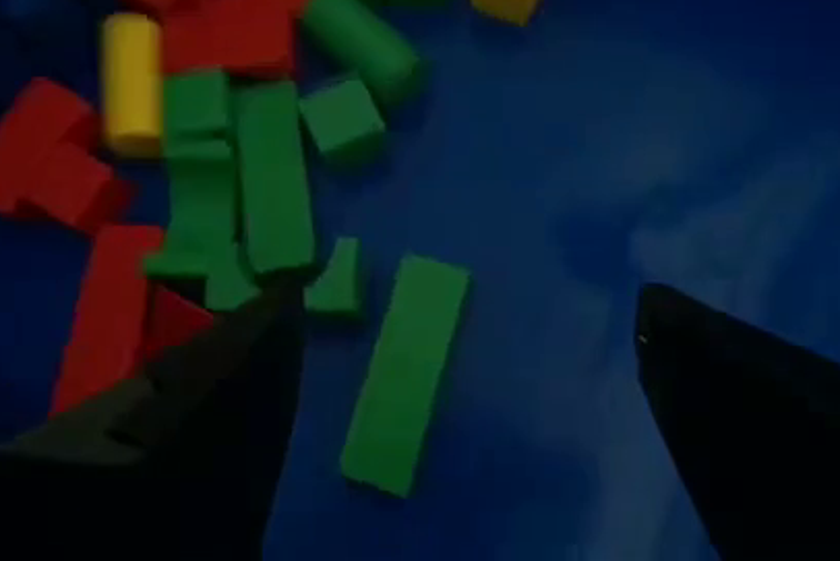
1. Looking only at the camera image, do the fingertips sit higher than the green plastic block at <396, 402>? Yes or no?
Yes.
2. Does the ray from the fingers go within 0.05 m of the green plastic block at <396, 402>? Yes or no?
No
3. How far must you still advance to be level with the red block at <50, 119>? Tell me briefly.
The red block at <50, 119>: 0.201 m.
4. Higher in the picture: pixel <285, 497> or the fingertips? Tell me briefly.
The fingertips are higher in the picture.
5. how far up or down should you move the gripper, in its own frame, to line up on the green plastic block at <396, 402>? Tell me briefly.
You'd move 0.113 m down.
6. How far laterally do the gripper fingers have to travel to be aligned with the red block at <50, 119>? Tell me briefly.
I'd say 0.179 m to the left.
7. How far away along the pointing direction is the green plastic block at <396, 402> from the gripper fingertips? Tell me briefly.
About 0.125 m.
